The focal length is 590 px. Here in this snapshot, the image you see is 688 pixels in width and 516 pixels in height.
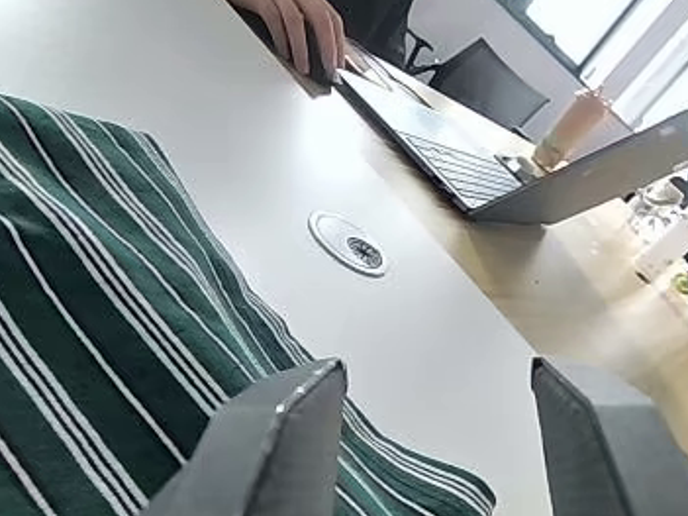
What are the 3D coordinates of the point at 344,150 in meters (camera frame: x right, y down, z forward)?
(0.002, -0.091, 0.540)

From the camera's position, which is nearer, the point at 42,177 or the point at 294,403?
the point at 294,403

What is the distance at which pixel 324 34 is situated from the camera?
67.8 cm

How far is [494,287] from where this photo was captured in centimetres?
52.6

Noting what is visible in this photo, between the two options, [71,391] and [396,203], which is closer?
[71,391]

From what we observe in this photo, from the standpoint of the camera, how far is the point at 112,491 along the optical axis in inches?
6.40

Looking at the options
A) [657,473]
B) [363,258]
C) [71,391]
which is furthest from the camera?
[363,258]

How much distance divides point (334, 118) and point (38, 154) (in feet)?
1.219

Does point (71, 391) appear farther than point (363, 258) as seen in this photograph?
No

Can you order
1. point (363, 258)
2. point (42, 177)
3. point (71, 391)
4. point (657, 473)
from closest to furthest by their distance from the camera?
point (657, 473) < point (71, 391) < point (42, 177) < point (363, 258)

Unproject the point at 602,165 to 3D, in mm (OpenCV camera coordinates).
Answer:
(269, -96, 615)

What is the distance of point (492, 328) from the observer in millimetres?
438

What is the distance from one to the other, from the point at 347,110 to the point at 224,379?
49.3cm

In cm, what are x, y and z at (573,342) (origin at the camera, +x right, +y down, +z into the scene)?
(21.9, 7.8, 54.2)

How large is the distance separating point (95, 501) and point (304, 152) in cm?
35.9

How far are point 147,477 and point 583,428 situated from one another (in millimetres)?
141

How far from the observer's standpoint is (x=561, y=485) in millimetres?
75

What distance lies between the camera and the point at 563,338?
532 millimetres

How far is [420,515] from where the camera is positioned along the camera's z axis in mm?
224

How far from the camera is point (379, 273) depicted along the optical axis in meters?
0.393

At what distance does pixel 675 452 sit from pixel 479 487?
217 millimetres

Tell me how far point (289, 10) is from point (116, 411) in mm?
559

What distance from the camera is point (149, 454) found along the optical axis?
6.97 inches
